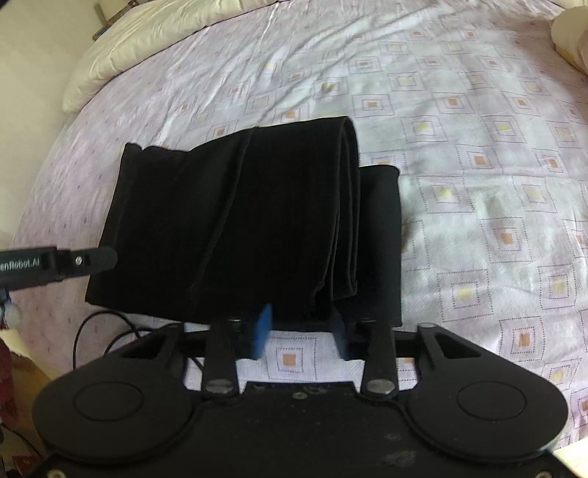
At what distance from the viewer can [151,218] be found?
0.791ft

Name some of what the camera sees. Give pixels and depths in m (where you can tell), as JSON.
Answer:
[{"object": "thin black cable", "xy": [76, 343]}, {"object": "pants", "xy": [235, 221], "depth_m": 0.211}]

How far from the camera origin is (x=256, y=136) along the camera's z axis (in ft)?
0.734

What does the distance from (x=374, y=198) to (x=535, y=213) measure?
0.150 meters

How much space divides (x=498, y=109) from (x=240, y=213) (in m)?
0.289

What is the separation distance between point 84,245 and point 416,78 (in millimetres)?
515

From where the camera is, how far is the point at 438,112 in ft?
0.770

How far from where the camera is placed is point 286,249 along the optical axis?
0.189 m

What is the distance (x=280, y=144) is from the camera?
0.214 metres

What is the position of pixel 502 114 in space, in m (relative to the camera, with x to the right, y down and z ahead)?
(0.215, -0.139, 0.212)

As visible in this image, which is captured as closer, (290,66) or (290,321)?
(290,321)

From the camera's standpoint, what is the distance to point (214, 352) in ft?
0.233

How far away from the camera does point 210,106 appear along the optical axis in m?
0.340

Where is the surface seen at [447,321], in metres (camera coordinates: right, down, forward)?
(0.106, 0.056, 0.175)

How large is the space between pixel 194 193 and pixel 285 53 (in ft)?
0.914

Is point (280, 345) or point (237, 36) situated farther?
point (237, 36)

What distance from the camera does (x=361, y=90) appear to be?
0.896 feet

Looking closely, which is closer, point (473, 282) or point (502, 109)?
point (473, 282)
